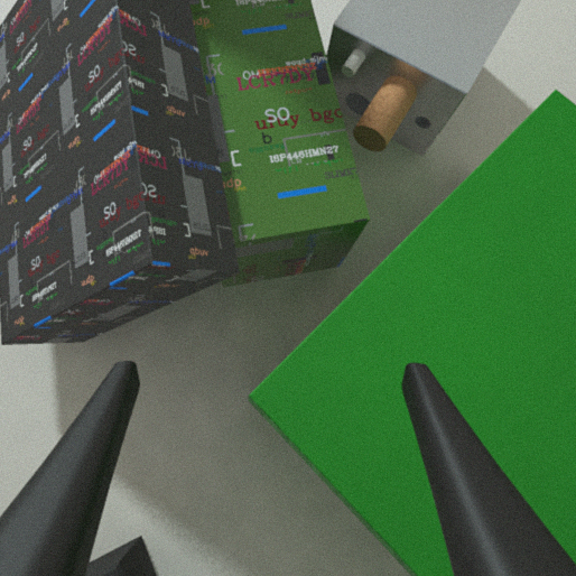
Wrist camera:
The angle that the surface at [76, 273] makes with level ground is 44°.
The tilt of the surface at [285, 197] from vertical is 90°.
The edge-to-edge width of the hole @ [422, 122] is 0.8 cm.
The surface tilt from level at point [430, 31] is 0°.
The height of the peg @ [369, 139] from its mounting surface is 3.1 cm.
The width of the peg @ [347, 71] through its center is 0.6 cm.
